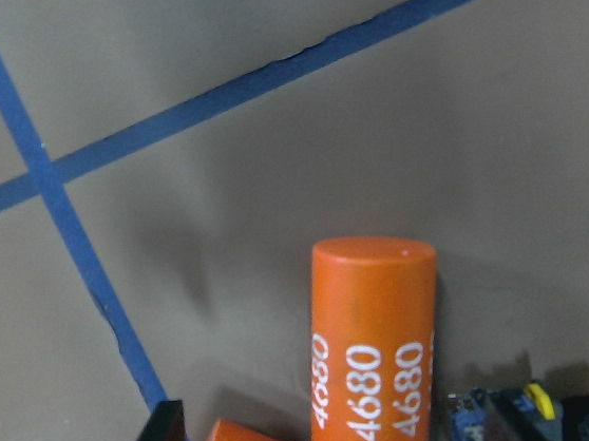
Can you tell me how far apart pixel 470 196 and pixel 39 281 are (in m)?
0.18

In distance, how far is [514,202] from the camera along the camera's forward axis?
0.20 metres

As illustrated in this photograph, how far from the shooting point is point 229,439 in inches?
7.43

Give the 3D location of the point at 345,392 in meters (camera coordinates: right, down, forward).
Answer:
(0.018, 0.060, 0.170)

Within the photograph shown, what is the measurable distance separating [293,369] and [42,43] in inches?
6.55

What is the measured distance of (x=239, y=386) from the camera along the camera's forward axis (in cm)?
21.2

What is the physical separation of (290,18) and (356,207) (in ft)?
0.26

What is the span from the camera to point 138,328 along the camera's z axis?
208 millimetres

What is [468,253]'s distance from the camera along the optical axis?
203mm

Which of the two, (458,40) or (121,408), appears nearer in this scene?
(458,40)

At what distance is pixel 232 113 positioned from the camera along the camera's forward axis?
19.5cm

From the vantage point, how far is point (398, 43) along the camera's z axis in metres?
0.19

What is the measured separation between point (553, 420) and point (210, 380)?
0.14 metres

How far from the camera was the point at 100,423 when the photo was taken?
0.701 ft

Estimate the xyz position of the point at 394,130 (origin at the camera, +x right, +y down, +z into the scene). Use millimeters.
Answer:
(40, -36, 195)

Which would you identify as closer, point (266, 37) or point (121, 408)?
point (266, 37)

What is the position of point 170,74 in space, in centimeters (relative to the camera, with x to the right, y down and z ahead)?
(-4.9, -5.7, 19.3)

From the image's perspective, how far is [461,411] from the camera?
19.8cm

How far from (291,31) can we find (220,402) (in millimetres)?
158

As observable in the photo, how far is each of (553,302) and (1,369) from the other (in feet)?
0.78
